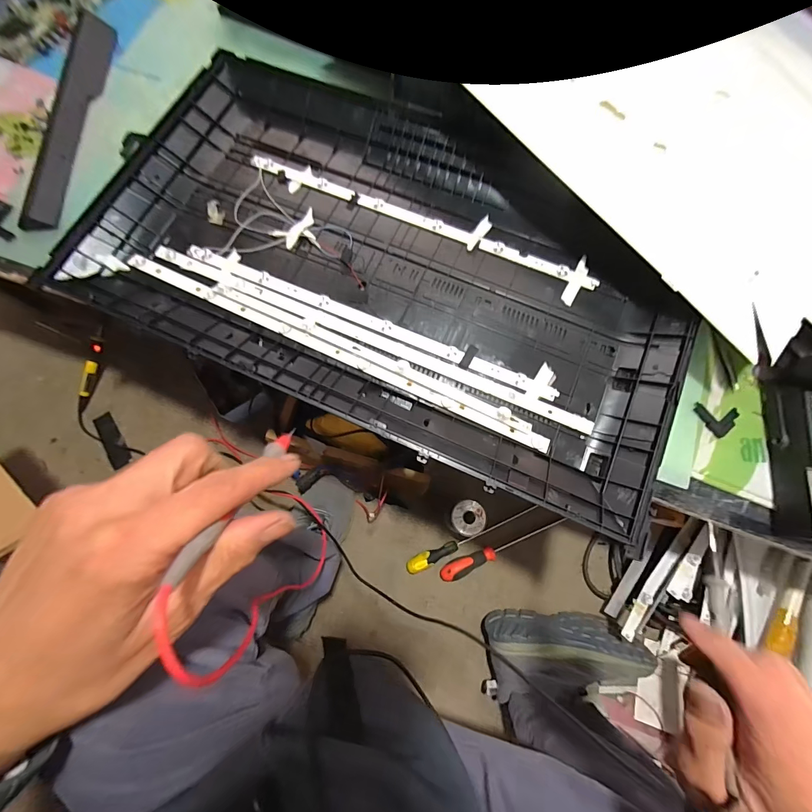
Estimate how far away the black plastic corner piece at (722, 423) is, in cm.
44.7
